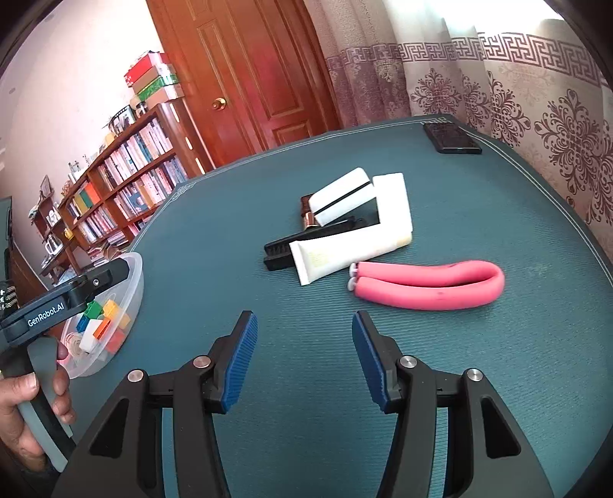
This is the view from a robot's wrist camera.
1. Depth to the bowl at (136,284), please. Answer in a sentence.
From where the picture was taken, the bowl at (136,284) is about 23.0 cm away.
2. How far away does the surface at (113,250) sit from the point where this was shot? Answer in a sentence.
In this image, the depth of the surface at (113,250) is roughly 151.3 cm.
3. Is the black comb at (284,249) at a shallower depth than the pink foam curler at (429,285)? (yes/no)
no
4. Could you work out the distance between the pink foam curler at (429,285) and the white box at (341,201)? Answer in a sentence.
The vector from the pink foam curler at (429,285) to the white box at (341,201) has a length of 10.7 cm.
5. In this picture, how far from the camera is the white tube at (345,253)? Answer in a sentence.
The estimated depth of the white tube at (345,253) from the camera is 18.8 cm.
